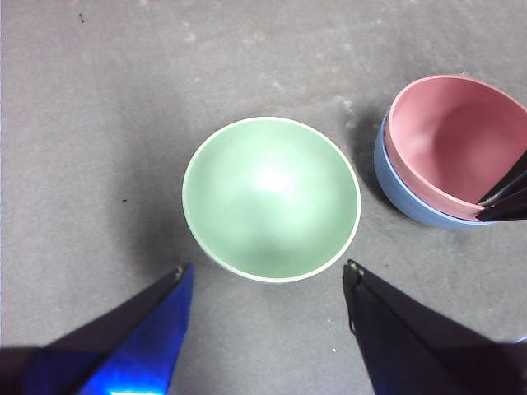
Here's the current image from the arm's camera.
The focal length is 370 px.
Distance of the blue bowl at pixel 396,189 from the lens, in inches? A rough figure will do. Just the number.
13
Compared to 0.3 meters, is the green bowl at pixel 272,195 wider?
No
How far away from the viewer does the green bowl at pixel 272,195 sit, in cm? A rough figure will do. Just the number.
39
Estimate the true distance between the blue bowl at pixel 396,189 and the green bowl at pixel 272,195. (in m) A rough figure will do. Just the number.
0.12
